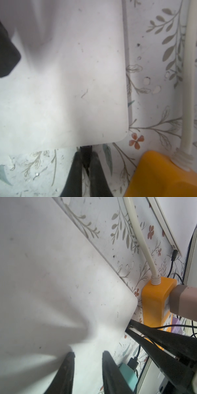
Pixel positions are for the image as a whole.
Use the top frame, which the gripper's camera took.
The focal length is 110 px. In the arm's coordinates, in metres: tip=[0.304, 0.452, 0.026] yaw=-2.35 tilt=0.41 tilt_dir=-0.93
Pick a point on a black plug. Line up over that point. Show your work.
Black plug: at (86, 148)
Spot straight below the gripper: (86, 157)
Offset right in the image ≈ -0.001 m
Offset up in the image ≈ 0.009 m
Image right, in the arm's axes = (cos(yaw), sin(yaw)) = (cos(-2.35), sin(-2.35)) = (-0.703, -0.711)
Image up, in the arm's axes = (-sin(yaw), cos(yaw)) = (0.711, -0.703)
Move = offset right × image right + offset up × image up = -0.001 × (-0.703, -0.711) + 0.009 × (0.711, -0.703) = (0.007, -0.006) m
Goal = tip + move = (0.304, 0.452) + (0.007, -0.006) = (0.311, 0.446) m
Length of the move = √(0.007² + (-0.006)²) = 0.009 m
Already lined up (within 0.02 m)? 0.009 < 0.02, so yes
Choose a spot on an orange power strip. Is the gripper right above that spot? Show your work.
Orange power strip: at (160, 176)
Spot straight below the gripper: (86, 157)
Offset right in the image ≈ 0.052 m
Offset up in the image ≈ -0.002 m
Image right, in the arm's axes = (cos(yaw), sin(yaw)) = (cos(-2.35), sin(-2.35)) = (-0.703, -0.711)
Image up, in the arm's axes = (-sin(yaw), cos(yaw)) = (0.711, -0.703)
Move = offset right × image right + offset up × image up = 0.052 × (-0.703, -0.711) + (-0.002) × (0.711, -0.703) = (-0.038, -0.036) m
Goal = tip + move = (0.304, 0.452) + (-0.038, -0.036) = (0.266, 0.416) m
Length of the move = √((-0.038)² + (-0.036)²) = 0.052 m
Lined up (within 0.02 m)? 0.052 ≥ 0.02, so no
